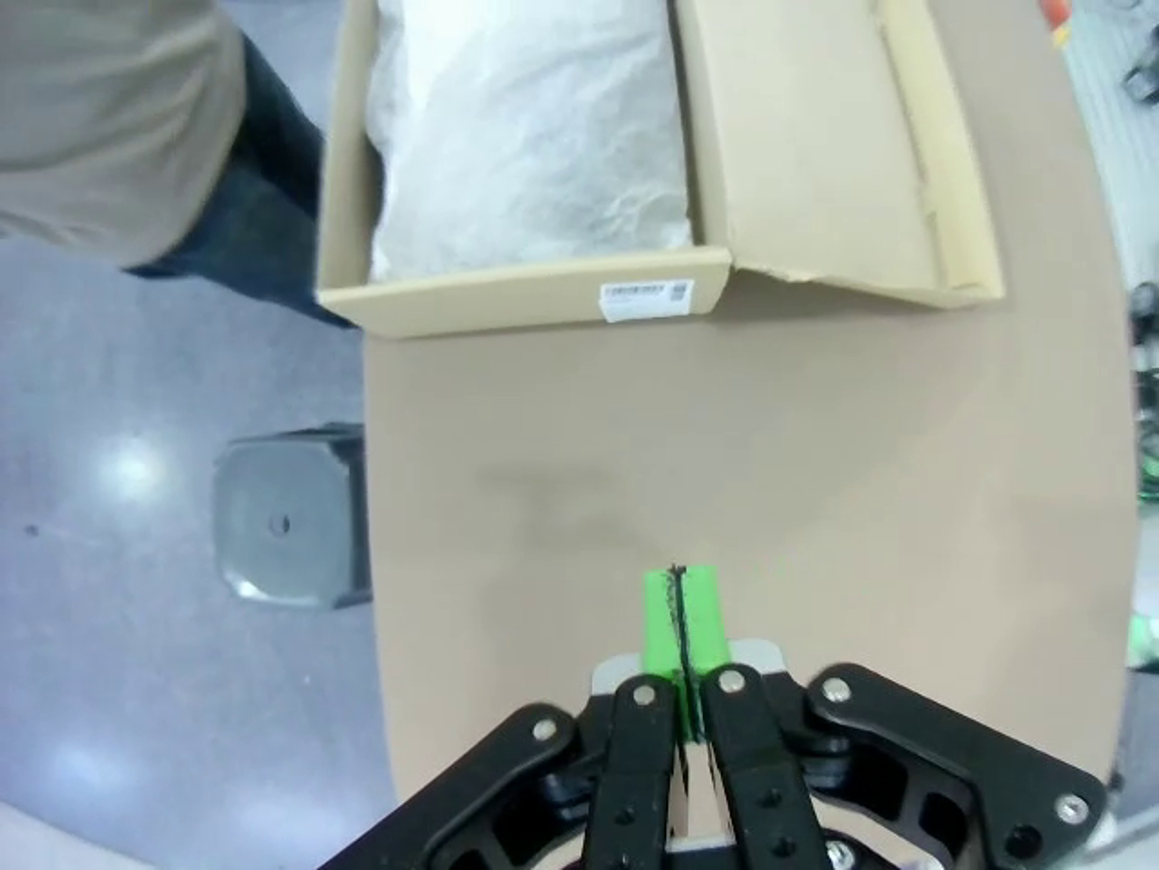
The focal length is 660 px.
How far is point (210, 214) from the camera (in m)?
0.559
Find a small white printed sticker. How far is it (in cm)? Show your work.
Pixel: (638, 299)
Opposite edges: (600, 303), (690, 298)
Span in the image = √((690 - 600)² + (303 - 298)²) = 90 px
Real span ≈ 5.0 cm
Depth = focal length × real span / span in the image = 660 × 5.0 / 90 = 36.7 cm
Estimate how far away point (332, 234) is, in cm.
32.3
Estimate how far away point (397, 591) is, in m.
0.432
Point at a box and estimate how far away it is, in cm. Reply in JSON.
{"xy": [835, 173], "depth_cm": 35.2}
